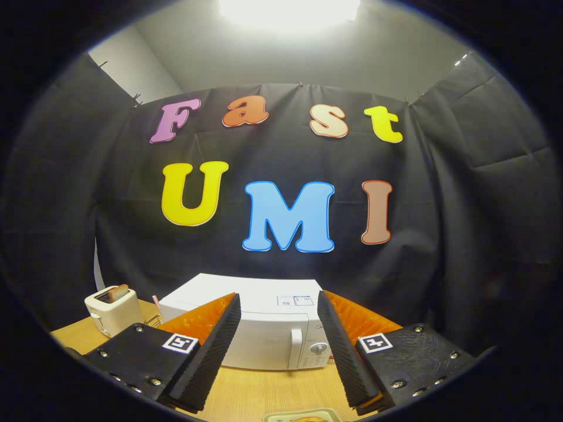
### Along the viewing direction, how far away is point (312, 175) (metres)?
It's about 0.732m away.

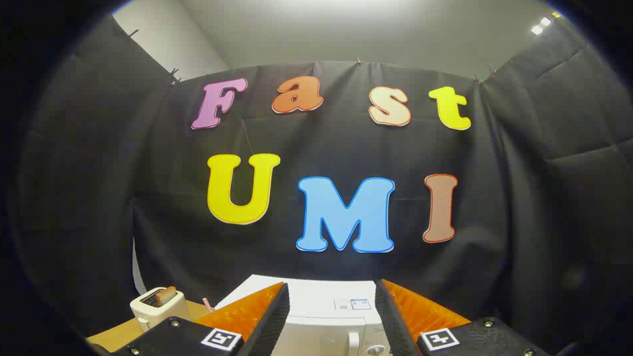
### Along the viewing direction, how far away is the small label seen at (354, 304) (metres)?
It's about 0.430m away.

